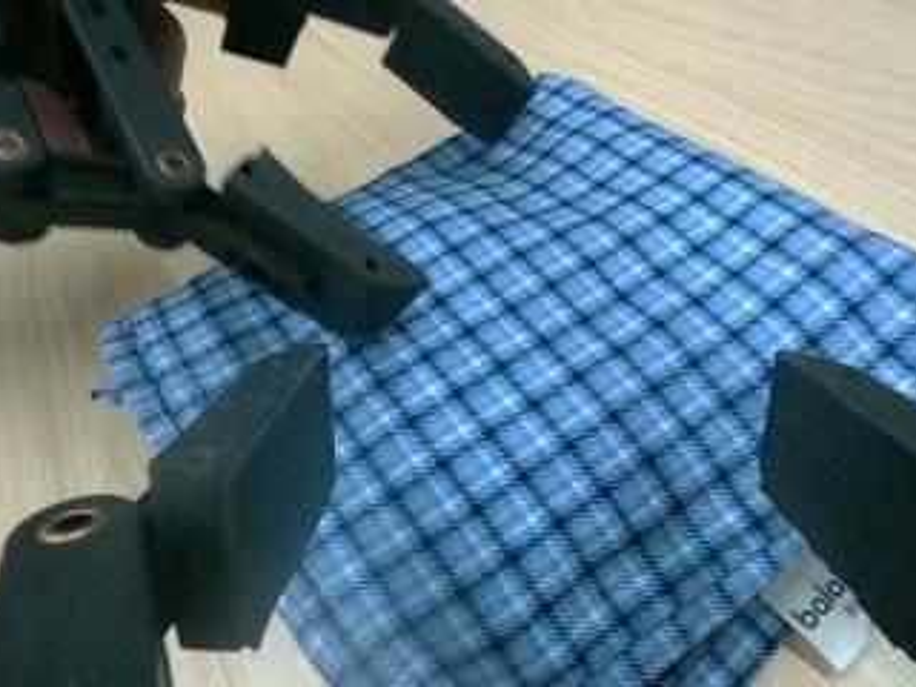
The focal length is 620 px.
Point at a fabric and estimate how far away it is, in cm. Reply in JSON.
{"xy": [553, 542], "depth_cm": 11.8}
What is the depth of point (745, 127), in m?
0.229
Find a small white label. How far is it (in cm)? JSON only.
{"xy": [805, 593], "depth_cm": 13.2}
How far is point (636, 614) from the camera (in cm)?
11.7
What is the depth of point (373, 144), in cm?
26.0
